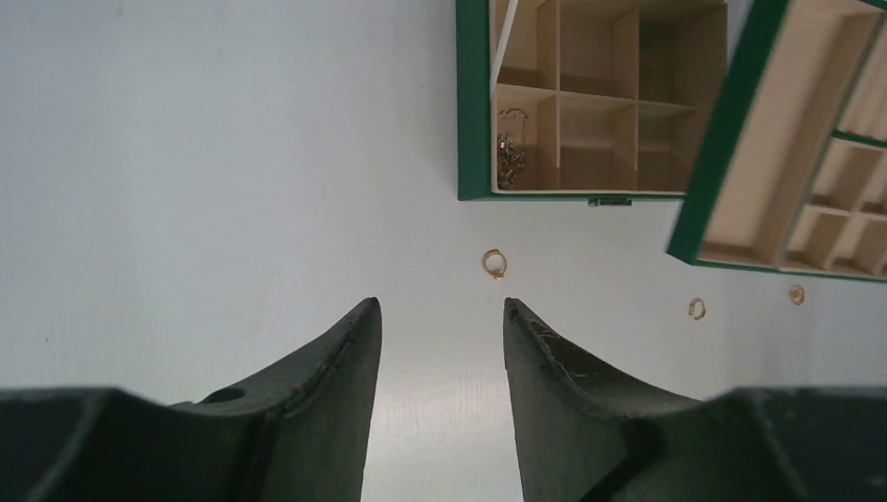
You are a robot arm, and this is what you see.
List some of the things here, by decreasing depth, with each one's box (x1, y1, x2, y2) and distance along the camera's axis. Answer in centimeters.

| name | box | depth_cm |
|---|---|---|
| gold ring | [688, 298, 707, 321] | 47.4 |
| silver chain necklace | [497, 109, 528, 189] | 38.3 |
| green jewelry box | [456, 0, 728, 200] | 38.3 |
| green jewelry box | [667, 0, 887, 281] | 27.6 |

